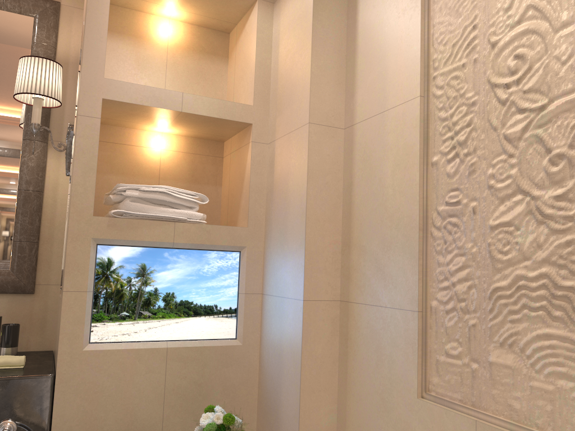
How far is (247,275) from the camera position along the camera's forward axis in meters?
2.06

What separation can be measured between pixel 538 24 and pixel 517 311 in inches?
26.6

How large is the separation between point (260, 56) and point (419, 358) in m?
1.42

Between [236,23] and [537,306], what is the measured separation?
6.24ft

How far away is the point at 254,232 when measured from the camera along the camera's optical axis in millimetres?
2086

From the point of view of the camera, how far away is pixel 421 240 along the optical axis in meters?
1.45

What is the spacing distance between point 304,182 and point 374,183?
0.27 meters

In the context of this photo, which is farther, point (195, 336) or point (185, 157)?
point (185, 157)

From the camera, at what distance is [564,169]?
108 centimetres

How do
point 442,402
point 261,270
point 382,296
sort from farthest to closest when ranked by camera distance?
point 261,270 > point 382,296 > point 442,402

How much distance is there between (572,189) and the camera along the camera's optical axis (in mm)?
1061

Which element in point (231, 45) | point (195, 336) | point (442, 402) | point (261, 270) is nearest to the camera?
point (442, 402)

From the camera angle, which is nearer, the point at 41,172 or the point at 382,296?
the point at 382,296

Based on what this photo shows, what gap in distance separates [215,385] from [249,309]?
0.32 meters

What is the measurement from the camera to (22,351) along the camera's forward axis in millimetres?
2114

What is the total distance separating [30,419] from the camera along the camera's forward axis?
167 centimetres

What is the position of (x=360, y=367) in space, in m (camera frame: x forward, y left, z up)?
(1.66, -0.24, -0.51)

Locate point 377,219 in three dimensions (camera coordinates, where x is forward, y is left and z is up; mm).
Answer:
(1643, -295, -14)

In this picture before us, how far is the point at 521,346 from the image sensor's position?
114 centimetres

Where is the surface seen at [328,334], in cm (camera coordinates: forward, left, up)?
(178, -15, -42)

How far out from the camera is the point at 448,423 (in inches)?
50.8

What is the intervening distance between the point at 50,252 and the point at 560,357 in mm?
1985
